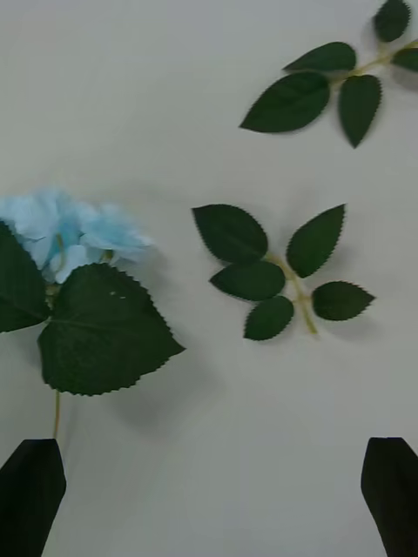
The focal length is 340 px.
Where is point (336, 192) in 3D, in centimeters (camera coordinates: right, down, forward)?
(10.5, -6.9, 27.2)

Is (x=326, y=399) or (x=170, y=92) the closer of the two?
(x=326, y=399)

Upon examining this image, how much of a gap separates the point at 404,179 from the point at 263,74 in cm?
15.1

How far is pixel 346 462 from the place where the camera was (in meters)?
0.244

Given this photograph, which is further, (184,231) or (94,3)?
(94,3)

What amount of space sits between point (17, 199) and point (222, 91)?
198 millimetres

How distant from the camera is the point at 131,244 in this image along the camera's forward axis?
25.7 centimetres

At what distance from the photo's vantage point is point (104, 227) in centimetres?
25.2

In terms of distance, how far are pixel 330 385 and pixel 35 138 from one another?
35.9 cm

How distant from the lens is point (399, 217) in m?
0.259

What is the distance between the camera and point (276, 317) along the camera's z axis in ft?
0.845

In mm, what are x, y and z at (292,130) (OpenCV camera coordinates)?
(74, -125, 286)

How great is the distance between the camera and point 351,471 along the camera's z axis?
24.3 cm

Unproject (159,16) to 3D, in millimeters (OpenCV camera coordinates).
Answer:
(-44, -259, 332)

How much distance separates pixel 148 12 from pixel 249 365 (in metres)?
0.352

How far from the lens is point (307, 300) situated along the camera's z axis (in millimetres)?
264

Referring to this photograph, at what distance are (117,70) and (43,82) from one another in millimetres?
84

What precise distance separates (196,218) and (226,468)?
0.665 feet

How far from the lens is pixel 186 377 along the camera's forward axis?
278 millimetres

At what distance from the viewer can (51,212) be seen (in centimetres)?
24.0

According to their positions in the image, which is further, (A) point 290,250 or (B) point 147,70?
(B) point 147,70

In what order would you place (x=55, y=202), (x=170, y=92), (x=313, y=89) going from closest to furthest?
(x=55, y=202)
(x=313, y=89)
(x=170, y=92)

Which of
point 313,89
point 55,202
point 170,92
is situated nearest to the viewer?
point 55,202
